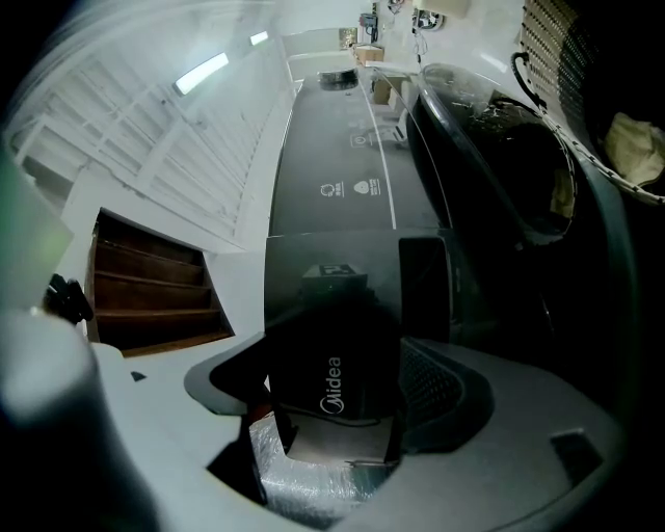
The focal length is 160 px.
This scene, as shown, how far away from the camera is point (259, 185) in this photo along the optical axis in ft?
9.748

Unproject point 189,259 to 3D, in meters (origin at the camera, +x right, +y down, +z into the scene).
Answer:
(-1.675, -0.044, 1.451)

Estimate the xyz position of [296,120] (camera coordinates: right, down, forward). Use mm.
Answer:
(-40, -151, 130)

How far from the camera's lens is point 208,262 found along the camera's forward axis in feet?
5.265

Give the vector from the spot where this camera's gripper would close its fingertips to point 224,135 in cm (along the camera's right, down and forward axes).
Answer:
(-174.2, -209.4, 169.9)

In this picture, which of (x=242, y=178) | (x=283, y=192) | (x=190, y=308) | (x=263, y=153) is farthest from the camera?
(x=263, y=153)

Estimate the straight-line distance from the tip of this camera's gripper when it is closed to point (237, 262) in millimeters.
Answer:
1857

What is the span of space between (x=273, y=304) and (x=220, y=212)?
2.681 meters

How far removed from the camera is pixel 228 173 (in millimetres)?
2067

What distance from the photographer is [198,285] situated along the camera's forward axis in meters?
1.440

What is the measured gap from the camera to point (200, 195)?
1599mm

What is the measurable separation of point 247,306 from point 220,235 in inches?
41.05

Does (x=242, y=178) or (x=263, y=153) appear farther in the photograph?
(x=263, y=153)

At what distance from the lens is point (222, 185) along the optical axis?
1999 mm

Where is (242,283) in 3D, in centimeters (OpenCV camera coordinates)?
(-98.1, 21.5, 154.3)

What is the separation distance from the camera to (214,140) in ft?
5.328

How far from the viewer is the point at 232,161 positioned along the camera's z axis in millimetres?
2122

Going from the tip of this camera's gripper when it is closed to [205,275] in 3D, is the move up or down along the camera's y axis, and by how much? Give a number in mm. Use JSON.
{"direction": "down", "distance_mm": 95}

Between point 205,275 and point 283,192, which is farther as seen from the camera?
point 205,275

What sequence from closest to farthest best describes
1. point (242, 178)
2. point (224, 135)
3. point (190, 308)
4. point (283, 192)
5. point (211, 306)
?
point (283, 192) < point (190, 308) < point (211, 306) < point (224, 135) < point (242, 178)

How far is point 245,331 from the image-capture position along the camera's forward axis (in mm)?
1406

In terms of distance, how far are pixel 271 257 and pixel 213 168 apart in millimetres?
2722

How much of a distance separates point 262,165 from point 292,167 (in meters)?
3.906

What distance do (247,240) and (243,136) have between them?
204.3cm

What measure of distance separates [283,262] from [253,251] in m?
1.781
